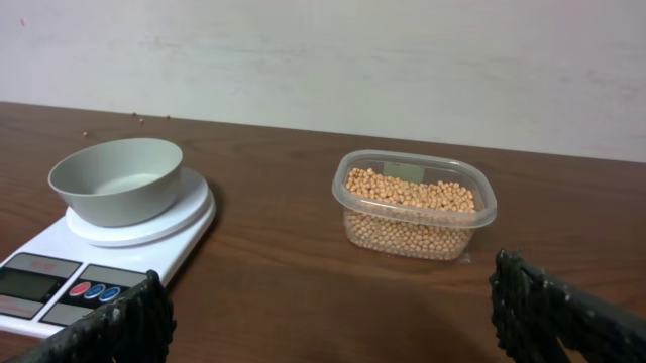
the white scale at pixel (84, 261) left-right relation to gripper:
left
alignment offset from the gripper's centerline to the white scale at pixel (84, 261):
left: 8.6in, then down: 4.8in
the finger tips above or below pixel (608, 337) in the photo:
above
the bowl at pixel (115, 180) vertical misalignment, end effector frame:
down: 3.3in
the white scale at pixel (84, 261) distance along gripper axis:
6.6in
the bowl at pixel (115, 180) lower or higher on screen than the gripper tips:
higher
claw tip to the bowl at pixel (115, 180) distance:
14.4in
